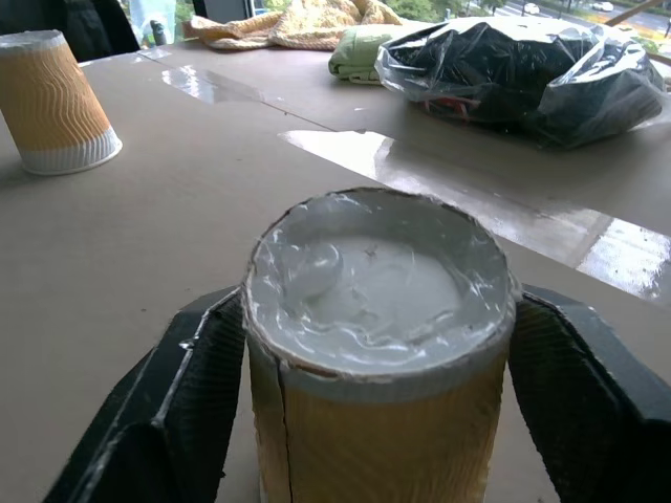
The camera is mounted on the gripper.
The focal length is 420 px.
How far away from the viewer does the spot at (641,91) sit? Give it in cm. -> 25.2 centimeters.
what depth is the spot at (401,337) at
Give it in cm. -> 7.3 centimeters.
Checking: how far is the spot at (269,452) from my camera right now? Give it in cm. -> 8.5 centimeters.
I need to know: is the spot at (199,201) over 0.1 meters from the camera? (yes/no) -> Yes.
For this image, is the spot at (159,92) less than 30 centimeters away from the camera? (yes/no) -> No.
